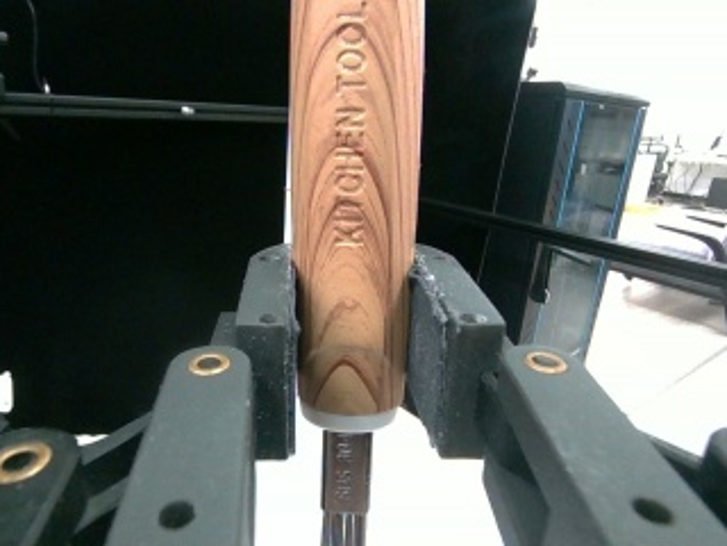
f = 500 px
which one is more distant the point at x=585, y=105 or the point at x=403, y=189 the point at x=585, y=105
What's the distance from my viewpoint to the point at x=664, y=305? 320.5 centimetres
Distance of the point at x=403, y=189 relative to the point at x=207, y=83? 110.7 centimetres
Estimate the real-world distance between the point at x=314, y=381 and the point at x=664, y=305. 362.2 centimetres
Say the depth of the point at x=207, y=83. 106.2 centimetres
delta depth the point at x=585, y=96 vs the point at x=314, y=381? 133.9 centimetres
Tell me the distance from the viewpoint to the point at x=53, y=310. 95.0 centimetres
